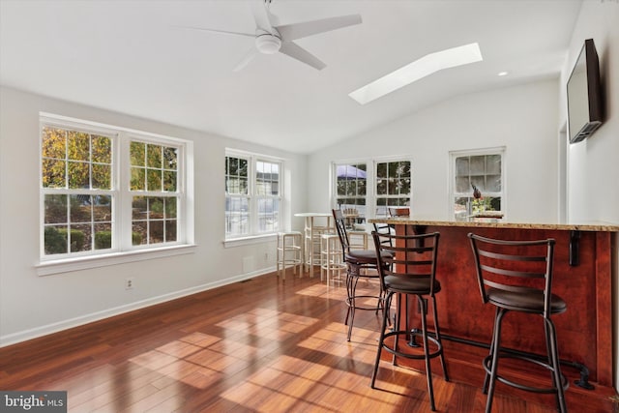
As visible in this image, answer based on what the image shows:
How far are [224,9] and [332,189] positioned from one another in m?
4.28

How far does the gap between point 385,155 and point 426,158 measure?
717 mm

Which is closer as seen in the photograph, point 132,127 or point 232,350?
point 232,350

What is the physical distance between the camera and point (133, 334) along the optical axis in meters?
3.10

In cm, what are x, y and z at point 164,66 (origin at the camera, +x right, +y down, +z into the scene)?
(-136, -132, 302)

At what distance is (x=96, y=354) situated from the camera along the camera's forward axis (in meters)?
2.68

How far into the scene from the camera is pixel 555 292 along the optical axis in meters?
2.01

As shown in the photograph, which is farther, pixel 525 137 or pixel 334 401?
pixel 525 137

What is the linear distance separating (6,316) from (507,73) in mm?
6060

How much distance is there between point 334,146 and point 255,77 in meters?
2.99

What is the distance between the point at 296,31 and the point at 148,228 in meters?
3.14

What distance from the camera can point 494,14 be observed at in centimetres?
298

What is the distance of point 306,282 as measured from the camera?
5156 mm

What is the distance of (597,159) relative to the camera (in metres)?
2.36

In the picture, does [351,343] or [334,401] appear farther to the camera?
[351,343]

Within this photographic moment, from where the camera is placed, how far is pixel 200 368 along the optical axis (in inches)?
97.0

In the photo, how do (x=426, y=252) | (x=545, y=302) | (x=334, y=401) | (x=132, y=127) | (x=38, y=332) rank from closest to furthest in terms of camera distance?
(x=545, y=302) < (x=334, y=401) < (x=426, y=252) < (x=38, y=332) < (x=132, y=127)

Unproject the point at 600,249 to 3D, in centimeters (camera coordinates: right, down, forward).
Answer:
(170, 25, 188)

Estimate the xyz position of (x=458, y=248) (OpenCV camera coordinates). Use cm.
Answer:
(109, 30, 234)

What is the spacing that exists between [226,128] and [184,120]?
670mm

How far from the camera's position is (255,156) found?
18.6ft

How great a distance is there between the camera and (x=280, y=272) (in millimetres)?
5855

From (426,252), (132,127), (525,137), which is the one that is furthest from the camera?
(525,137)
